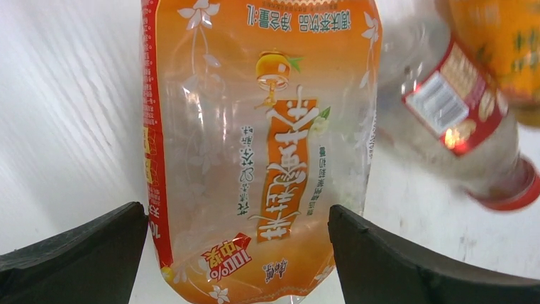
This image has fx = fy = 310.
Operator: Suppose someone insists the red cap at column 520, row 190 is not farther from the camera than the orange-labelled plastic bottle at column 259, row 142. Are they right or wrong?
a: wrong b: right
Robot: a
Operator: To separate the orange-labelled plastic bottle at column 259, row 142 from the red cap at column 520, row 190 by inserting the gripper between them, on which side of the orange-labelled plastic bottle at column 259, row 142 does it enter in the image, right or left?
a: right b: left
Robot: a
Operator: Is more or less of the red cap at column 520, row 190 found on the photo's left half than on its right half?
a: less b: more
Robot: a
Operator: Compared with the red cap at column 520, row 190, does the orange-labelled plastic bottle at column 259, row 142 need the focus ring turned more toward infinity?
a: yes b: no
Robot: b
